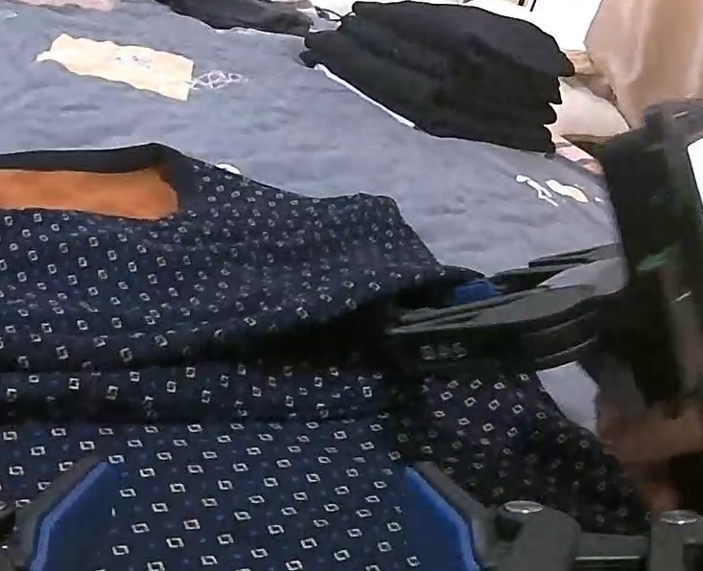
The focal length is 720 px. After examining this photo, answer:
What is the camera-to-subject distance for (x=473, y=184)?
28.35 inches

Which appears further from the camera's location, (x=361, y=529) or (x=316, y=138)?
(x=316, y=138)

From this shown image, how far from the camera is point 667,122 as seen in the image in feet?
0.664

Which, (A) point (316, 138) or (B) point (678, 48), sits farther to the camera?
(B) point (678, 48)

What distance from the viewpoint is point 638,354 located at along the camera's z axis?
241 millimetres

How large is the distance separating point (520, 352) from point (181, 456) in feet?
0.424

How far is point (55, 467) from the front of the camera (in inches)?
9.10

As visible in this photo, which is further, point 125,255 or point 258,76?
point 258,76

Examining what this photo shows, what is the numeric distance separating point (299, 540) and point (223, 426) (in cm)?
6.3

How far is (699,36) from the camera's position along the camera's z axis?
4.921ft

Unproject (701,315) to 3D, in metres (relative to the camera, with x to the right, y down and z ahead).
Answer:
(0.113, 0.009, 0.212)

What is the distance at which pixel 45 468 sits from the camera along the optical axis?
0.228 m

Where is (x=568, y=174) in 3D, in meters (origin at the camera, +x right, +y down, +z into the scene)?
(0.295, -0.149, 0.936)

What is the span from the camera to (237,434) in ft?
0.922

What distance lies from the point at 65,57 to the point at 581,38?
1.355 meters

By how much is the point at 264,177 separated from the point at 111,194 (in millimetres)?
151

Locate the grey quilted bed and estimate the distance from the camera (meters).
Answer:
(256, 99), 0.809 meters

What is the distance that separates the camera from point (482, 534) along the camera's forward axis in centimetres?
9.8
